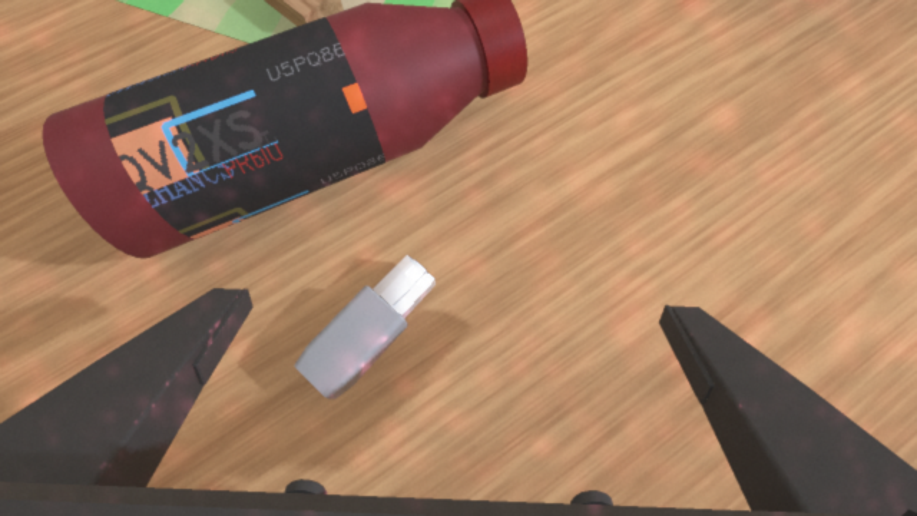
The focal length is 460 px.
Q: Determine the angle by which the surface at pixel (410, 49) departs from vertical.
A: approximately 61 deg
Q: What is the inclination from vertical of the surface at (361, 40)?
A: approximately 84 deg
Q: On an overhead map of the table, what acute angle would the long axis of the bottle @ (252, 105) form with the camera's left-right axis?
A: approximately 25 deg
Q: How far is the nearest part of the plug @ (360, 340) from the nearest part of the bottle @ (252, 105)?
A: approximately 0.029 m
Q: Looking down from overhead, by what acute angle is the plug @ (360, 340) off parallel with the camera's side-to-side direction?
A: approximately 49 deg
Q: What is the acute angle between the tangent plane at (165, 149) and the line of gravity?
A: approximately 61 deg
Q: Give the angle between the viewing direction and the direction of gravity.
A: approximately 17 deg
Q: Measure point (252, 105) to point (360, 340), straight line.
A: approximately 0.068 m
